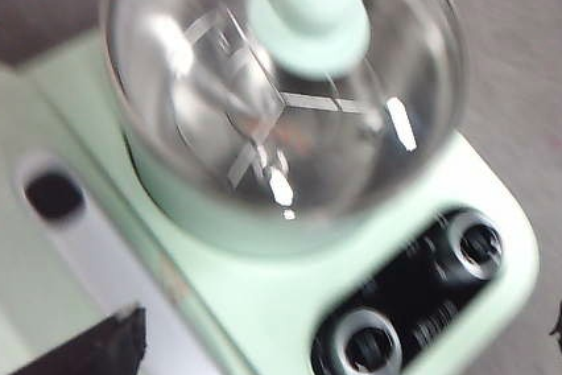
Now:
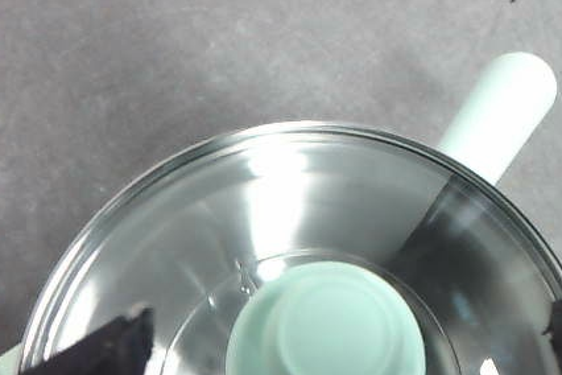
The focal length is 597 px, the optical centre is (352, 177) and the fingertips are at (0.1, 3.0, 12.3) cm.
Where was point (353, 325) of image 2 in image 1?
out of view
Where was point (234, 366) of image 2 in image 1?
[256, 9]
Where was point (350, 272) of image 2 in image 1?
out of view
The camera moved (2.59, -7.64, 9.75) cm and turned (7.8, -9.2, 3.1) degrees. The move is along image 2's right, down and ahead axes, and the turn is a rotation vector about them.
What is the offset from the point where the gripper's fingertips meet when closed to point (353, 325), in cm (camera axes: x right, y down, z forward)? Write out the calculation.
Same point in image 1: out of view, so can't triangulate
Depth ~ 13.0 cm
Right of the camera = (x - centre x) * depth / focal length = (353 - 352) * 13.0 / 597 = 0.0 cm
Down from the camera = (y - centre y) * depth / focal length = (325 - 177) * 13.0 / 597 = 3.2 cm
Offset = (right, down, depth) - fingertips = (0.0, 3.2, 13.0) - (0.1, 3.0, 12.3) = (-0.1, 0.2, 0.7) cm
Between the fingers? maybe
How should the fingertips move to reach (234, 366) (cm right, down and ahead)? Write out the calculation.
Same point in image 1: (256, 9)
Lens distortion: small
Without the rotation = (256, 9) rotated by (-7.8, 9.2, -3.1) degrees = (348, 98)
Shift in y = 98 - 366 = -268 px
Pixels from centre = 98 - 177 = -79 px
Depth = (focal length * move down - pixels from centre * move ahead) / shift = (597 * (-7.64) - (-79) * 9.75) / (-268) = (-4561.08 - (-770.25)) / (-268) = -3790.83 / (-268) = 14.1 cm
Right of the camera = (x - centre x) * depth / focal length = (234 - 352) * 14.1 / 597 = -2.8 cm
Down from the camera = (y - centre y) * depth / focal length = (366 - 177) * 14.1 / 597 = 4.5 cm
Offset = (right, down, depth) - fingertips = (-2.8, 4.5, 14.1) - (0.1, 3.0, 12.3) = (-2.9, 1.5, 1.8) cm
Between the fingers? no
